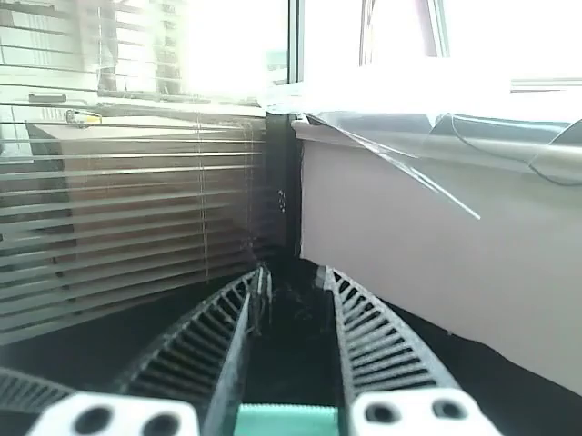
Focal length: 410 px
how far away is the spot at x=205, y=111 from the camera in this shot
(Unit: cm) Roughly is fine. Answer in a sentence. The distance from the camera to the spot at x=205, y=111 is 68 centimetres.
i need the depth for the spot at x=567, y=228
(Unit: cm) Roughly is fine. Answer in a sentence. The camera depth at the spot at x=567, y=228 is 41 centimetres.
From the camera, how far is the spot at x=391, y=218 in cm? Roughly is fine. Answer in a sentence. The distance from the camera to the spot at x=391, y=218 is 61 centimetres.
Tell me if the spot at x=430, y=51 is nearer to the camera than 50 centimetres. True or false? False
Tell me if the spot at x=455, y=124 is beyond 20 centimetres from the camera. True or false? True
